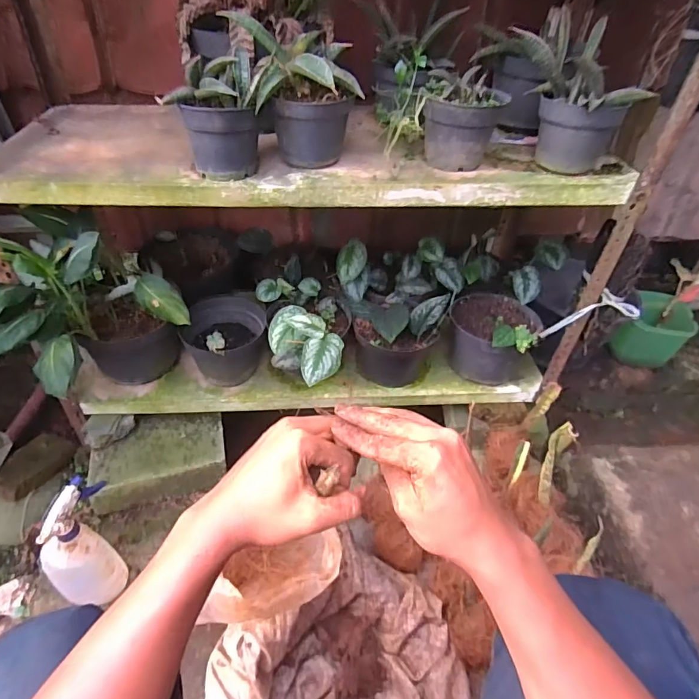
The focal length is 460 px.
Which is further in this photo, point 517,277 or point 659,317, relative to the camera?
point 659,317

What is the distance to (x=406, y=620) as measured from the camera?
74.0cm

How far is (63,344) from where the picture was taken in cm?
67.6

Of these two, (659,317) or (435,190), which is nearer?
(435,190)

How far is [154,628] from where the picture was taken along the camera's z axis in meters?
0.313

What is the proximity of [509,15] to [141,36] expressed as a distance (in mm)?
763

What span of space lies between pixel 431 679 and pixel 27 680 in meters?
0.567

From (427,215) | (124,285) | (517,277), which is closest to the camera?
(124,285)

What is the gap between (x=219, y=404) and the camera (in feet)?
3.034

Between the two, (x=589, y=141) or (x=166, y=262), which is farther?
(x=166, y=262)

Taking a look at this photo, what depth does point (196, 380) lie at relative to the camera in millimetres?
961

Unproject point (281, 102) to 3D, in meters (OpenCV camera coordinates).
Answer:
(-0.097, -0.346, 0.624)

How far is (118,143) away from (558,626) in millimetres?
837

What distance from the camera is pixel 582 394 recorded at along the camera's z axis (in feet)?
4.286

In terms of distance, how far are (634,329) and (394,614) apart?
3.154ft

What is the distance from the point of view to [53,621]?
39.0 cm

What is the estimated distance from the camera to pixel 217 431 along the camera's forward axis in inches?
38.42

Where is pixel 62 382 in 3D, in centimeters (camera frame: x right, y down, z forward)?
(-41.9, 4.8, 64.8)

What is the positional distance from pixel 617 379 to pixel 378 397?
28.85 inches

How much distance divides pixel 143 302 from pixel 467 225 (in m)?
0.808

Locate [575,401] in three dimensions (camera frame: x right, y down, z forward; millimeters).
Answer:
(611, 139, 1304)

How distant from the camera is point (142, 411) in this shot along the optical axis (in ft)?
2.965

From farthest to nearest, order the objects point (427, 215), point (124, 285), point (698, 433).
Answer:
point (698, 433) → point (427, 215) → point (124, 285)
